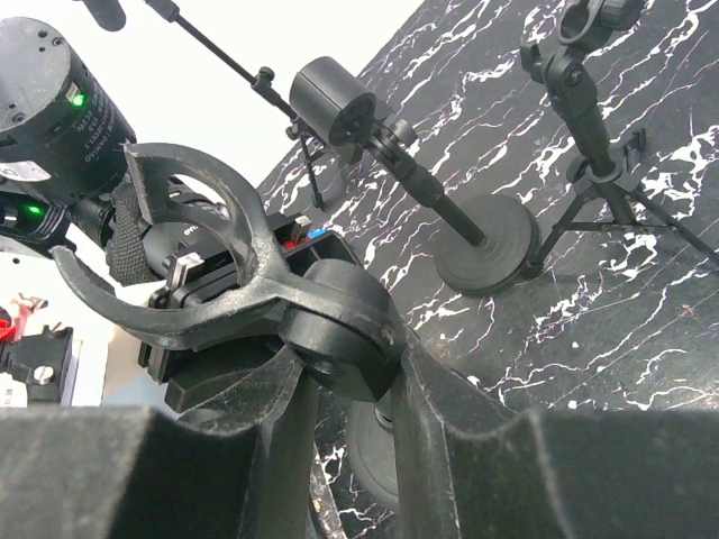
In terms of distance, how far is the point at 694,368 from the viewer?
12.24 inches

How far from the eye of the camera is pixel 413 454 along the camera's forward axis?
0.081m

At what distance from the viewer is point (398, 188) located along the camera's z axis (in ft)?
1.866

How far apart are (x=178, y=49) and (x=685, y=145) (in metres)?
0.662

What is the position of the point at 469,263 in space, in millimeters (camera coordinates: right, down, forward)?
(109, -11, 442)

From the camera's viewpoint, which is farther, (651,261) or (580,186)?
(651,261)

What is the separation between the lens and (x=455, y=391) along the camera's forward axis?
0.088 meters

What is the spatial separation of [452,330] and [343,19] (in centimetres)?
55.5

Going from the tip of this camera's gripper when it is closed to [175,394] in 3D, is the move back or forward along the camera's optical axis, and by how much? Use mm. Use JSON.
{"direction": "forward", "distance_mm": 48}

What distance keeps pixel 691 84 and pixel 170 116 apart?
27.34 inches

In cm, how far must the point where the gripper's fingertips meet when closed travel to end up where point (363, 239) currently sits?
43.1

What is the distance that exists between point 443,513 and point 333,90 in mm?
260

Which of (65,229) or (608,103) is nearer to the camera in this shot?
(65,229)

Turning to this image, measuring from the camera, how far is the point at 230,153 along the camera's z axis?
79.6cm

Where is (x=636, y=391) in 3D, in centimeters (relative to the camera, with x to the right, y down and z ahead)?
(20.8, 8.8, 32.8)

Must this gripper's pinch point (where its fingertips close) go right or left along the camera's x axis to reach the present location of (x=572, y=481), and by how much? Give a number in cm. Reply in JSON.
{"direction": "right", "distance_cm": 1.7}

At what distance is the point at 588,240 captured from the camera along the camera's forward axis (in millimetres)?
391

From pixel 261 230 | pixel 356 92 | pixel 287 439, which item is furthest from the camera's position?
pixel 356 92

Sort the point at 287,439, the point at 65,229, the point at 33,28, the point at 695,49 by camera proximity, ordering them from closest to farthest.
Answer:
the point at 287,439, the point at 33,28, the point at 65,229, the point at 695,49

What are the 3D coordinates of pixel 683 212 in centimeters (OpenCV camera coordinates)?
(26.1, -4.9, 35.1)

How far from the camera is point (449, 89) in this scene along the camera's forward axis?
57.6 centimetres

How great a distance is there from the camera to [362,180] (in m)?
0.621

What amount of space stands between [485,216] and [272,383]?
0.397 meters

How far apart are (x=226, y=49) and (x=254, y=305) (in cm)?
70.2

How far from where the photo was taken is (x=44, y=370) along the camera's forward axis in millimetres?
147

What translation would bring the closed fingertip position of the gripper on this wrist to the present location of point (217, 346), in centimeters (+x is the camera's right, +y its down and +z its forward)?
(-6.7, 1.5, 6.3)
